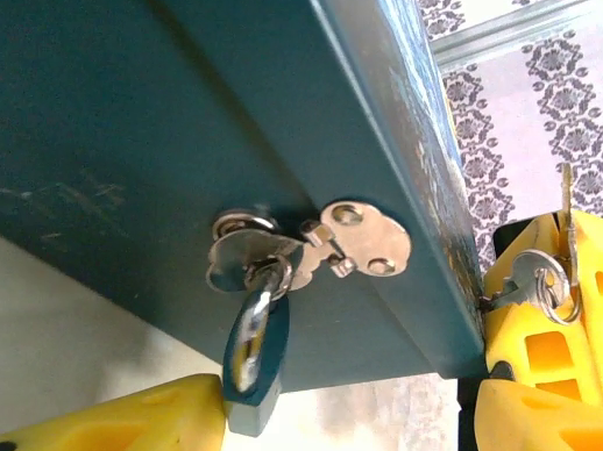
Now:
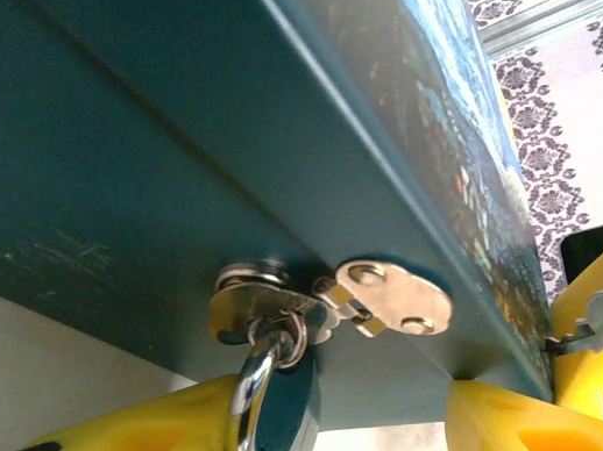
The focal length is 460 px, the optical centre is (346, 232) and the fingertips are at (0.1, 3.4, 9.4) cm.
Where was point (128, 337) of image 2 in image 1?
[117, 285]
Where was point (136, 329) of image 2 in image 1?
[127, 276]
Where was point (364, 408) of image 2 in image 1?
[322, 363]
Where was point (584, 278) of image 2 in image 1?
[511, 249]
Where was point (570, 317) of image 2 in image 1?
[499, 281]
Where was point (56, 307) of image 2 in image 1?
[55, 250]
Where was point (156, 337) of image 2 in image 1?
[144, 285]
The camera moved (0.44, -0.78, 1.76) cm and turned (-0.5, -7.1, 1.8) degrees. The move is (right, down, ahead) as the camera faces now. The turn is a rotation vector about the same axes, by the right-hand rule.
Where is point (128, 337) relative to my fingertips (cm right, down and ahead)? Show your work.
Match in image 1: (117, 285)
Lens distortion: small
Without the rotation = (117, 285) rotated by (0.5, 7.1, -1.8) degrees = (186, 284)
Parallax in x = 186 - 128 = 58 px
Pixels from centre = 186 - 346 = -160 px
Depth = (focal length × move right - pixels from centre × move ahead) / parallax = (460 × 0.44 - (-160) × 1.76) / 58 = (202.4 - (-281.6)) / 58 = 484 / 58 = 8.3 cm
Right of the camera = (x - centre x) × depth / focal length = (128 - 346) × 8.3 / 460 = -3.9 cm
Down from the camera = (y - centre y) × depth / focal length = (337 - 232) × 8.3 / 460 = 1.9 cm
From the fingertips = (right, down, depth) - fingertips = (-3.9, 1.9, 8.3) - (0.1, 3.4, 9.4) = (-4.0, -1.5, -1.1) cm
Between the fingers? maybe
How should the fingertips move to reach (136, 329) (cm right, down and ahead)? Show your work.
Match in image 1: (127, 276)
Lens distortion: small
Without the rotation = (127, 276) rotated by (0.5, 7.1, -1.8) degrees = (195, 276)
Parallax in x = 195 - 136 = 59 px
Pixels from centre = 195 - 346 = -151 px
Depth = (focal length × move right - pixels from centre × move ahead) / parallax = (460 × 0.44 - (-151) × 1.76) / 59 = (202.4 - (-265.76)) / 59 = 468.16 / 59 = 7.9 cm
Right of the camera = (x - centre x) × depth / focal length = (136 - 346) × 7.9 / 460 = -3.6 cm
Down from the camera = (y - centre y) × depth / focal length = (329 - 232) × 7.9 / 460 = 1.7 cm
From the fingertips = (right, down, depth) - fingertips = (-3.6, 1.7, 7.9) - (0.1, 3.4, 9.4) = (-3.7, -1.7, -1.5) cm
Between the fingers? no
